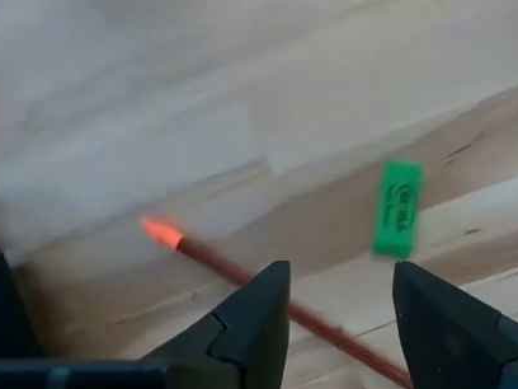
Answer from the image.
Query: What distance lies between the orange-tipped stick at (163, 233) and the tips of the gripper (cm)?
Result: Around 14.2 centimeters.
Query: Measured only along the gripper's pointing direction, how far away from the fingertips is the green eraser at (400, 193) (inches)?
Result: Around 4.1 inches.
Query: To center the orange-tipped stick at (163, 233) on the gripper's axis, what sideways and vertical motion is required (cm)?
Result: Left 9.0 centimeters; down 3.1 centimeters.
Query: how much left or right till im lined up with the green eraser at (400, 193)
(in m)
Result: Right 0.035 meters.
